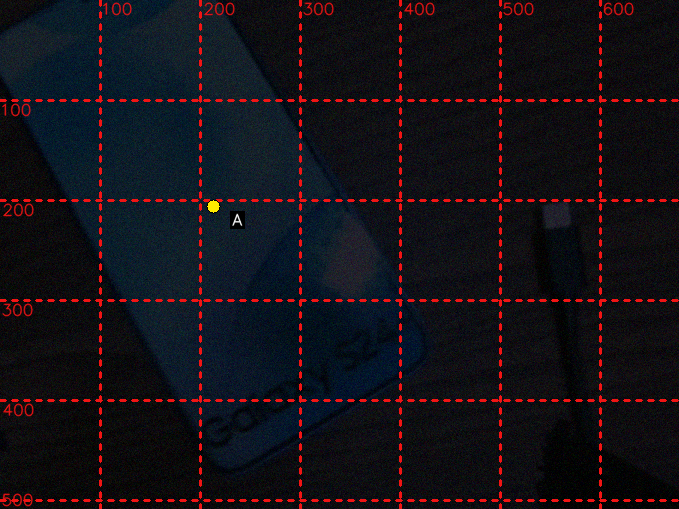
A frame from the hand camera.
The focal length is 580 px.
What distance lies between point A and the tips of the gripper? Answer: 9.6 centimeters.
